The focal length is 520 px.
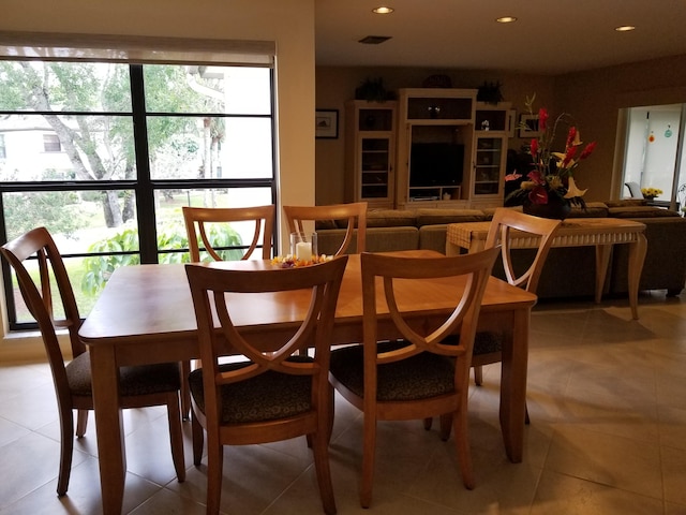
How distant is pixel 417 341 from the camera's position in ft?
5.71

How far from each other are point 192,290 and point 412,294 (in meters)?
0.85

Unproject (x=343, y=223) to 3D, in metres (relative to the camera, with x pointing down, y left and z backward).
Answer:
(-0.23, 0.00, -3.65)

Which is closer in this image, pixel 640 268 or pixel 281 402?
pixel 281 402

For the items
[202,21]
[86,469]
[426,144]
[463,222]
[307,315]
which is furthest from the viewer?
[426,144]

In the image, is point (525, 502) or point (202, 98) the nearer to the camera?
point (525, 502)

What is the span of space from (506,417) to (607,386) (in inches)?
40.6

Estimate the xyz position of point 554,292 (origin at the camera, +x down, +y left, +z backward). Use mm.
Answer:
(279, -1695, -4203)

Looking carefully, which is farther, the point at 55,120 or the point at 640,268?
the point at 640,268

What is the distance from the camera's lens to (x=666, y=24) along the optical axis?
4.33 meters

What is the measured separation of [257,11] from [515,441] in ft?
9.02

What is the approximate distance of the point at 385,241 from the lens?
3.63 meters

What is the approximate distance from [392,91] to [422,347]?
18.6ft

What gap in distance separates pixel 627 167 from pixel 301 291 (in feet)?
21.8

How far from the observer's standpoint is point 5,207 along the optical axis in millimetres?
3195

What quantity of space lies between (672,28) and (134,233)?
15.3ft

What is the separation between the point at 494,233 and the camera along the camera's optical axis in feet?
8.56

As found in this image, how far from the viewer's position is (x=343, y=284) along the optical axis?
2.13 meters

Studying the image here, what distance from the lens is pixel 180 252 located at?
3.57 metres

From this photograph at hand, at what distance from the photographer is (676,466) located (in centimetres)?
212

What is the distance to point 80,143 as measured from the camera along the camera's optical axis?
329 cm

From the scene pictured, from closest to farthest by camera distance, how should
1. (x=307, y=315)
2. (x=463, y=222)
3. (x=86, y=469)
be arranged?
(x=307, y=315), (x=86, y=469), (x=463, y=222)

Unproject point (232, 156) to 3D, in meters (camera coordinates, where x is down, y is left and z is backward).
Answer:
(-0.68, 0.75, -3.54)
